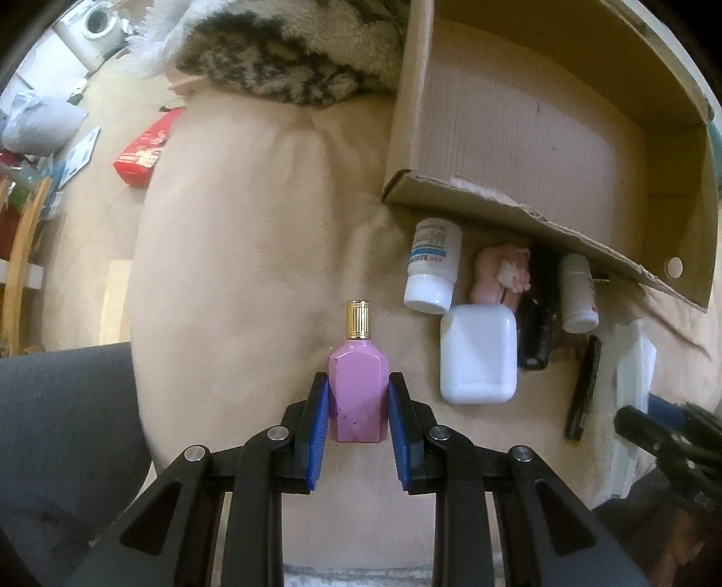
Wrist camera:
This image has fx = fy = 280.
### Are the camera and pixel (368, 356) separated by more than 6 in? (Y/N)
N

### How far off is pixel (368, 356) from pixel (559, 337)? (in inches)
Just about 5.7 in.

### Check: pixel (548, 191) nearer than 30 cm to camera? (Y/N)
Y

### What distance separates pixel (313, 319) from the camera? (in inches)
About 5.8 in.

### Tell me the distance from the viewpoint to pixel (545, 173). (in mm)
Pixel (545, 173) sits about 153 mm away.

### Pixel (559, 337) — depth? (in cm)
15.5 cm or so.

